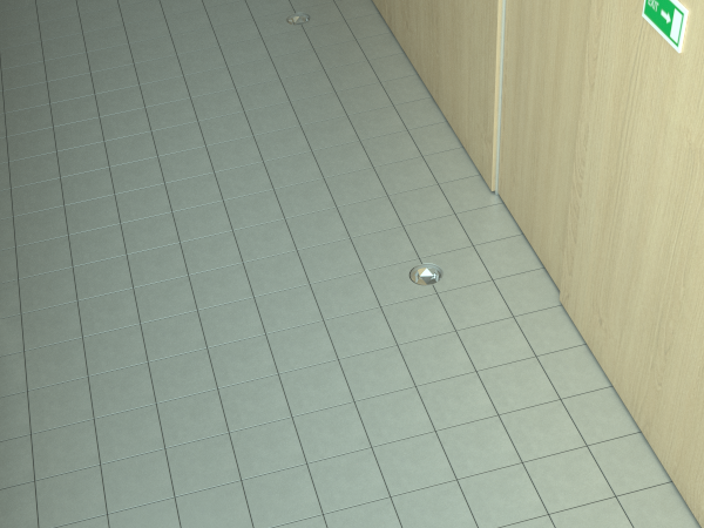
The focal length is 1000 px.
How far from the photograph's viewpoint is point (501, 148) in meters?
6.03

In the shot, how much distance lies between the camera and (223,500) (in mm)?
4551

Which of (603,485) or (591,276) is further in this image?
(591,276)

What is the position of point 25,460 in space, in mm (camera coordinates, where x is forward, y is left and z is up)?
(4846, 1619, -959)

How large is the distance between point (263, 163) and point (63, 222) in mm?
1313

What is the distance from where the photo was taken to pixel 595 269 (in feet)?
16.0

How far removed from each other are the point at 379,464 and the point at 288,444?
1.55 feet

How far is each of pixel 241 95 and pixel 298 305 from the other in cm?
231

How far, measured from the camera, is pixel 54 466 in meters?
4.80

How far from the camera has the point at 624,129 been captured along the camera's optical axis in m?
4.35

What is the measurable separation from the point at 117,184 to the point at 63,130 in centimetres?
84

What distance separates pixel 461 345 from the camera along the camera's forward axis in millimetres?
5249

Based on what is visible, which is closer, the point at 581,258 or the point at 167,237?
the point at 581,258

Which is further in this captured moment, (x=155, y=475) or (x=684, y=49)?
(x=155, y=475)

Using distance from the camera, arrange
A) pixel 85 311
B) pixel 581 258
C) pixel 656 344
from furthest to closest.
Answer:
pixel 85 311 → pixel 581 258 → pixel 656 344

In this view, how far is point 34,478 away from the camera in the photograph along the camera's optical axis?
475cm

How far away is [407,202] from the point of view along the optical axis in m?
6.27

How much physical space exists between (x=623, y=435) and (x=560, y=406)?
34 cm

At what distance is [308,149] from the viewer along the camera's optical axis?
22.3 ft

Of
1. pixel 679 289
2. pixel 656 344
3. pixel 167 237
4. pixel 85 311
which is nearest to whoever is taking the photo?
pixel 679 289

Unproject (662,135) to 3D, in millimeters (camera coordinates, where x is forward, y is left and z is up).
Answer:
(4032, -1188, 471)

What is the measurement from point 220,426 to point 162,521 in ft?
2.05

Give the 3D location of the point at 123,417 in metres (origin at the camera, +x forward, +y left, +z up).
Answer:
(5.03, 1.16, -0.77)
